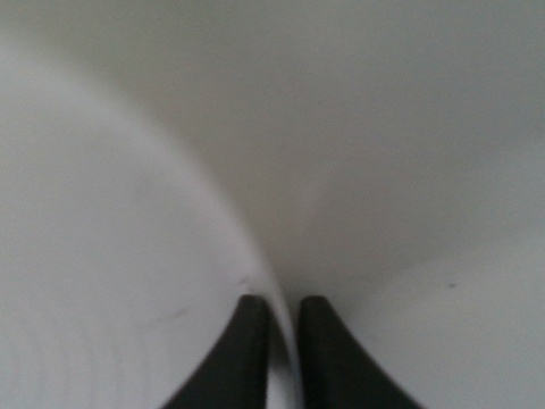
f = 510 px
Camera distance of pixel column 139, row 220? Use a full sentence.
Pixel column 139, row 220 lies at roughly 12 cm from the camera.

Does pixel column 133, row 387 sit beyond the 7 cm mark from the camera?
Yes.

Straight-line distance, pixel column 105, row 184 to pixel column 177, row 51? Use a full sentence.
Between pixel column 105, row 184 and pixel column 177, row 51, the distance is 4 cm.

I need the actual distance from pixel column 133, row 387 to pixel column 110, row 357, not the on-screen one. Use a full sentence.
A straight line from pixel column 133, row 387 to pixel column 110, row 357 would be 1 cm long.

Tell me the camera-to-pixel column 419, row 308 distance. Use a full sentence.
The range from the camera to pixel column 419, row 308 is 12 cm.

